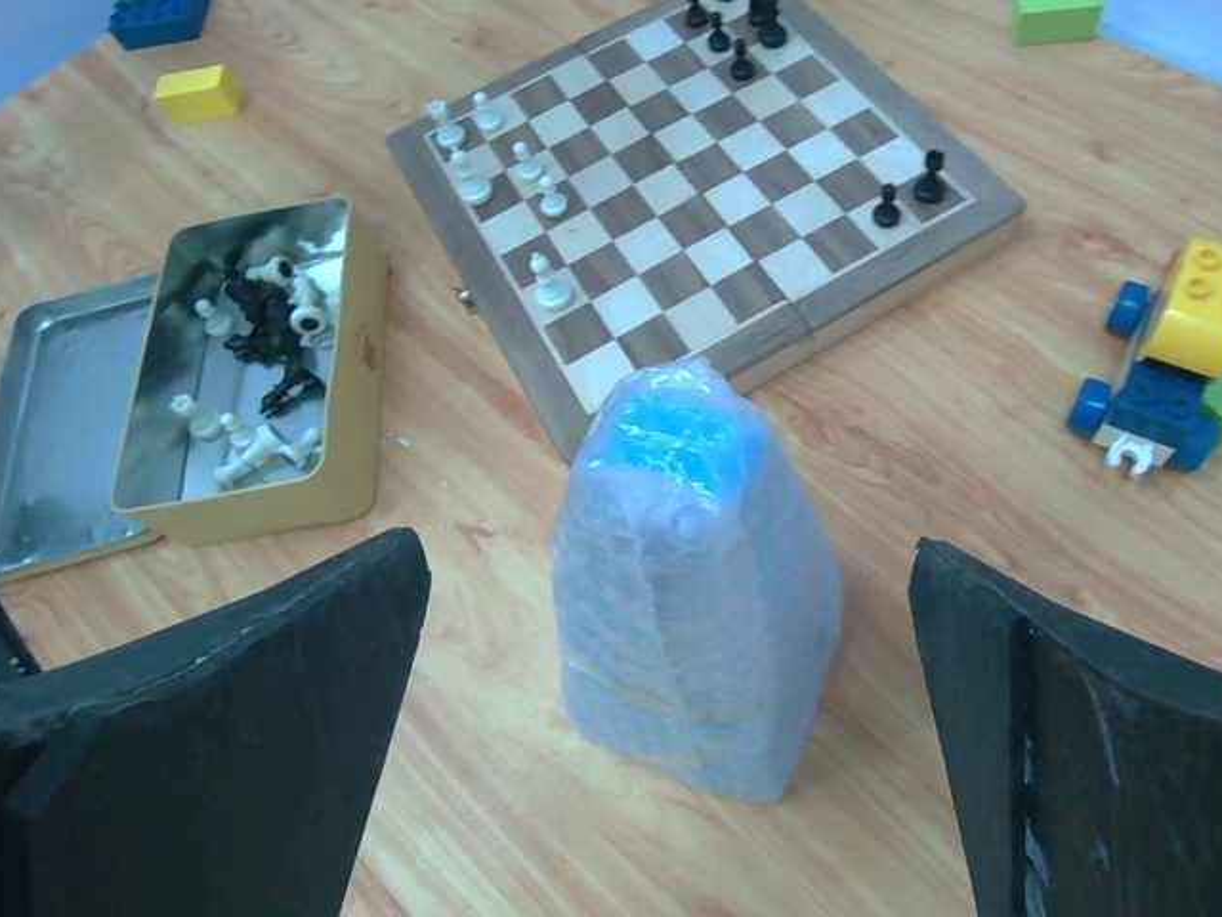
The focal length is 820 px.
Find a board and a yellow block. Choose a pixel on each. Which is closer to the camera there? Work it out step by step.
Board: pixel (732, 262), depth ~ 45.2 cm
Yellow block: pixel (197, 94), depth ~ 58.7 cm
Depths: 45.2 < 58.7
Closer to the camera: board
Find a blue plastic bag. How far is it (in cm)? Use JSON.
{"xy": [697, 572], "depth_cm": 19.9}
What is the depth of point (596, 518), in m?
0.198
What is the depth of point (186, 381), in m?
0.483
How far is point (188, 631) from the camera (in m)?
0.097
